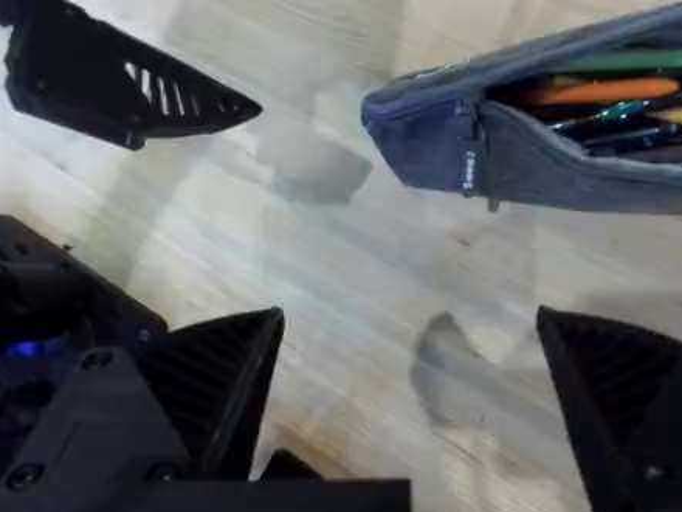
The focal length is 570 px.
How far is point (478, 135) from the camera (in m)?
0.317
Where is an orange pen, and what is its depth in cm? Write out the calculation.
Location: (640, 87)
Edge pixels: (529, 98), (678, 85)
Apparent size = √((678 − 529)² + (98 − 85)²) = 150 px
True size ≈ 7.8 cm
Distance from the camera = focal length × true size / apparent size = 570 × 7.8 / 150 = 29.6 cm
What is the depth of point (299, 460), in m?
0.421
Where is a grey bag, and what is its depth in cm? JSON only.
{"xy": [462, 145], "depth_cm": 32.6}
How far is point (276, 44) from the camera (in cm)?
43.1
